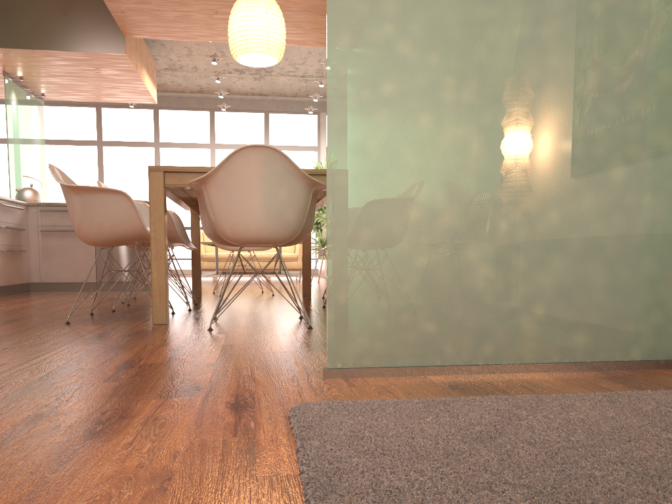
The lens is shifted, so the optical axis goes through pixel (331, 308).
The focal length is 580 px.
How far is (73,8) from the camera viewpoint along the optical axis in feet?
20.9

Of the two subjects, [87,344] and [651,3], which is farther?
[87,344]

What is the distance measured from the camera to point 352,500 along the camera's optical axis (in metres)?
0.78

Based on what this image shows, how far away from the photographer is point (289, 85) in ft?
33.8

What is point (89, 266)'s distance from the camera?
5.94 metres

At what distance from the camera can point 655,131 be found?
175 centimetres

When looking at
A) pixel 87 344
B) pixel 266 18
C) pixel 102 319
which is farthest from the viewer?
pixel 266 18

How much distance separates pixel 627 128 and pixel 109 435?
1650 millimetres

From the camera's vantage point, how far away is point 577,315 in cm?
176

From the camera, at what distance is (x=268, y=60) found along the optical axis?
4348mm

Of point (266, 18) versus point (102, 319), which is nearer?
point (102, 319)

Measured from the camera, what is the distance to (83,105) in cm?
1056

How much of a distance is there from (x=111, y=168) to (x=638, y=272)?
10.6 metres

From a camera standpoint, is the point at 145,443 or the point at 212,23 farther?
the point at 212,23

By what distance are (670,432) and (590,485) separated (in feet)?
1.17

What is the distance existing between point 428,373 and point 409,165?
1.99 feet

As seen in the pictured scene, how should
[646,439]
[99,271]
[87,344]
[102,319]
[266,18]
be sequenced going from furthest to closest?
1. [99,271]
2. [266,18]
3. [102,319]
4. [87,344]
5. [646,439]

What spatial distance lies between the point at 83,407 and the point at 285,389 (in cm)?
49

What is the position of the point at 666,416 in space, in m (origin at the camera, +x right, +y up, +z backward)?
(0.69, -0.22, -1.19)

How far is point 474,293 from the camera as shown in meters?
1.71

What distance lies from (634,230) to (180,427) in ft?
4.74

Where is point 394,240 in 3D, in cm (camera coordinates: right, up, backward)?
(18, 19, -167)

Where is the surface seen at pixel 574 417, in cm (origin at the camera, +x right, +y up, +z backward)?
(50, -22, -119)
